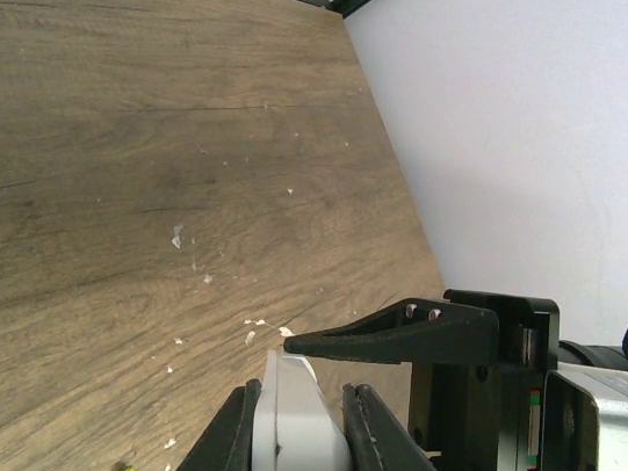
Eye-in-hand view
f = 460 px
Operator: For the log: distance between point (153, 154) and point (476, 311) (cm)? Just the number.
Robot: 31.1
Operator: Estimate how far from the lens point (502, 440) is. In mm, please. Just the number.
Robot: 167
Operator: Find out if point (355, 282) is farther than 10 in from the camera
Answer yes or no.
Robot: yes
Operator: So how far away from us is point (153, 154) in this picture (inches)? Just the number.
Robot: 15.4
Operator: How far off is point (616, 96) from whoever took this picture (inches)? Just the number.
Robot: 25.7
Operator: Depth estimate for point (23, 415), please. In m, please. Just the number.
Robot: 0.260
